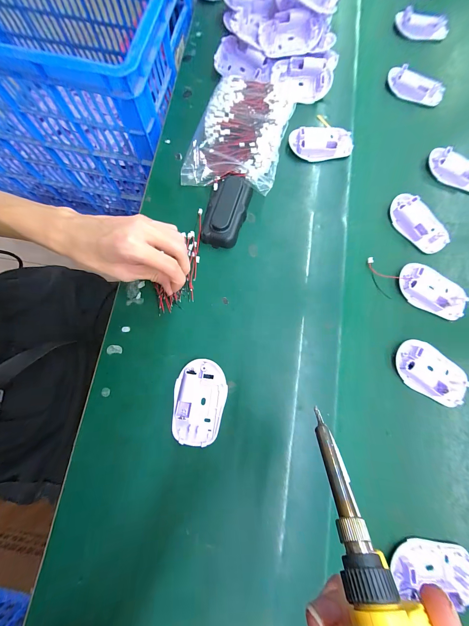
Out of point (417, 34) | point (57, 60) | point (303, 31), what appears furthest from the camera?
point (417, 34)

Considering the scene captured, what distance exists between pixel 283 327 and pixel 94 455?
0.271 meters

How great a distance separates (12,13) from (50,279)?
2.578 ft

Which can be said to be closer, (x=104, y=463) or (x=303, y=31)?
(x=104, y=463)

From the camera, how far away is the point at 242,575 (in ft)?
0.809

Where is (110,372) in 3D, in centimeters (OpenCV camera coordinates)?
(-15.6, 7.5, 30.1)

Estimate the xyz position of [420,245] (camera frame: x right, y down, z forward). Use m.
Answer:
(0.269, -0.097, 0.345)

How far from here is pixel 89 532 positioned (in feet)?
0.872

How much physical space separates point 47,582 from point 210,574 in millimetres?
173

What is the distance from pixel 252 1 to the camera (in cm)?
39.3

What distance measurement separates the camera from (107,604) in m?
0.250

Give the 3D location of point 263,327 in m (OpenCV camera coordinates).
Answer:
(0.038, 0.020, 0.318)

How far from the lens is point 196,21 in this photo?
439mm

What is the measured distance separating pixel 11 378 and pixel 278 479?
0.356 meters

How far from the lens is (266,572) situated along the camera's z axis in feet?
0.804

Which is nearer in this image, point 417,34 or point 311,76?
point 311,76

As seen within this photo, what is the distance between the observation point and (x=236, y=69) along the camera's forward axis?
15.24 inches

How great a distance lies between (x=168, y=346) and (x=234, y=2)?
0.578 m

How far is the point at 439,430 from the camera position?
11.50 inches

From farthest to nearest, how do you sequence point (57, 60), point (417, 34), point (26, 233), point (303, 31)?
point (417, 34)
point (303, 31)
point (57, 60)
point (26, 233)

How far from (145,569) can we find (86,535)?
0.248 feet

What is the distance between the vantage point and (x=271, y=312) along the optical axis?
32.2 centimetres

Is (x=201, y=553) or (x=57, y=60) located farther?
(x=57, y=60)
